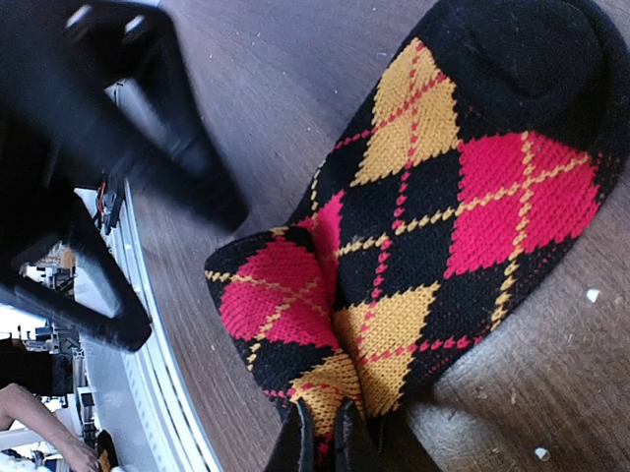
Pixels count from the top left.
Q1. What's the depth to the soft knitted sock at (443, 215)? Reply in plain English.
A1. About 7.9 centimeters from the camera.

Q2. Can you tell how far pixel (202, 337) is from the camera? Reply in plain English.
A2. The depth is 17.4 centimeters.

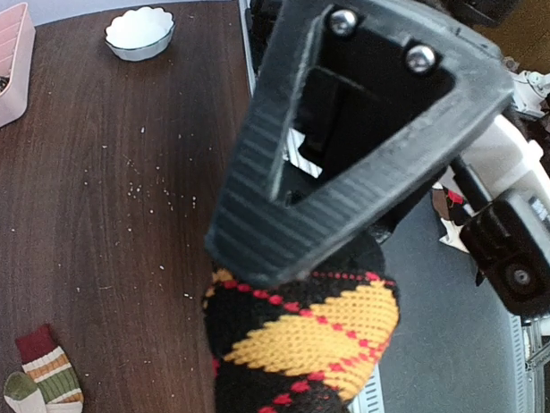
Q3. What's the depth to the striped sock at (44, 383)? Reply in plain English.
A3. About 29.1 centimeters from the camera.

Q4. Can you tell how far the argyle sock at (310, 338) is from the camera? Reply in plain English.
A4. The depth is 5.6 centimeters.

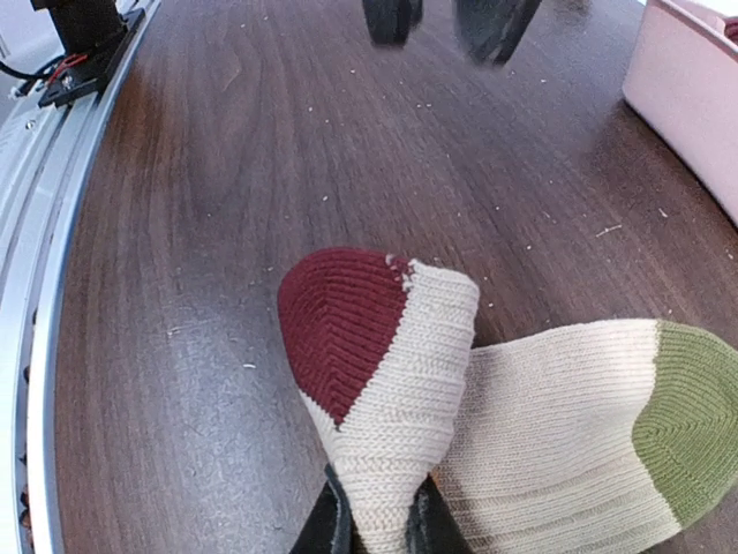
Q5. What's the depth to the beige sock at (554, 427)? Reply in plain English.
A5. About 10.4 centimeters from the camera.

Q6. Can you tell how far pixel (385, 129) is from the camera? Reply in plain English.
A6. The depth is 18.5 centimeters.

